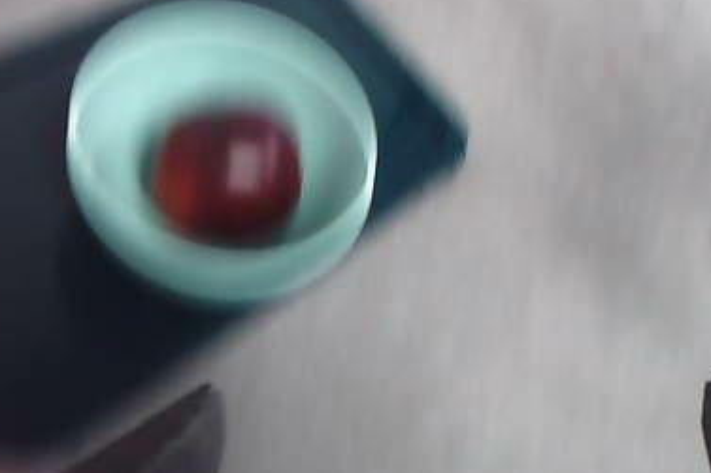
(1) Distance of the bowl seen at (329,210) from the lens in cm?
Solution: 37.8
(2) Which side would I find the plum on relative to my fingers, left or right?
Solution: left
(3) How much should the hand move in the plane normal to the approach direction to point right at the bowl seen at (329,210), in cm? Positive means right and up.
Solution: -6.2, -6.6
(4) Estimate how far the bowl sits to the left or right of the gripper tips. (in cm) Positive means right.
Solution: -6.2
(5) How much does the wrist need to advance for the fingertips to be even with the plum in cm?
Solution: 23.0
